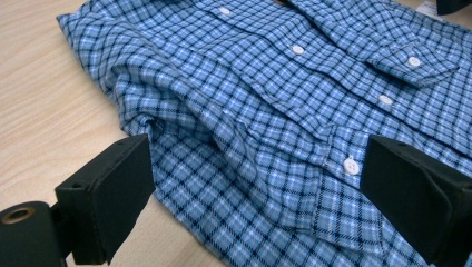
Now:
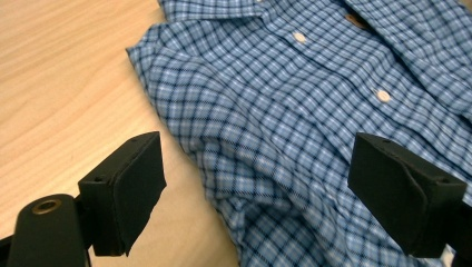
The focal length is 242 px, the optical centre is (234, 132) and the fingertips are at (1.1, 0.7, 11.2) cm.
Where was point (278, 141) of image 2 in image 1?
[195, 82]
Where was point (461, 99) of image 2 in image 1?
[365, 50]
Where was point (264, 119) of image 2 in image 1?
[183, 66]
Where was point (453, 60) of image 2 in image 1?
[359, 23]
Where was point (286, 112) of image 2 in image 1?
[204, 60]
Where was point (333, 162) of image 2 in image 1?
[248, 99]
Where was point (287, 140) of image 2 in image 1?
[204, 81]
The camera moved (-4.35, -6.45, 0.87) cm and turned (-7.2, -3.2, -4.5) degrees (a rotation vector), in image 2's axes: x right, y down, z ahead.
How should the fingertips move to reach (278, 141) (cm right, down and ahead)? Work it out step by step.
Same point in image 1: (195, 82)
Lens distortion: small
With the camera's turn undone = (195, 82) rotated by (7.2, 3.2, 4.5) degrees = (213, 47)
Parallax in y = 47 - 141 = -94 px
Pixels from centre = 47 - 132 = -85 px
Depth = (focal length * move down - pixels from centre * move ahead) / parallax = (242 * (-6.45) - (-85) * 0.87) / (-94) = (-1560.9 - (-73.95)) / (-94) = -1486.95 / (-94) = 15.8 cm
Right of the camera = (x - centre x) * depth / focal length = (278 - 234) * 15.8 / 242 = 2.9 cm
Down from the camera = (y - centre y) * depth / focal length = (141 - 132) * 15.8 / 242 = 0.6 cm
From the fingertips = (right, down, depth) - fingertips = (2.9, 0.6, 15.8) - (1.1, 0.7, 11.2) = (1.8, -0.1, 4.6) cm
Between the fingers? no
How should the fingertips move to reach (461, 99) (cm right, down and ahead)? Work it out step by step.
Same point in image 1: (365, 50)
Lens distortion: small
With the camera's turn undone = (365, 50) rotated by (7.2, 3.2, 4.5) degrees = (398, 23)
Parallax in y = 23 - 99 = -76 px
Pixels from centre = 23 - 132 = -109 px
Depth = (focal length * move down - pixels from centre * move ahead) / parallax = (242 * (-6.45) - (-109) * 0.87) / (-76) = (-1560.9 - (-94.83)) / (-76) = -1466.07 / (-76) = 19.3 cm
Right of the camera ≈ 18.3 cm
Down from the camera ≈ -2.7 cm
From the fingertips = (right, down, depth) - fingertips = (18.3, -2.7, 19.3) - (1.1, 0.7, 11.2) = (17.2, -3.4, 8.1) cm
Between the fingers? no
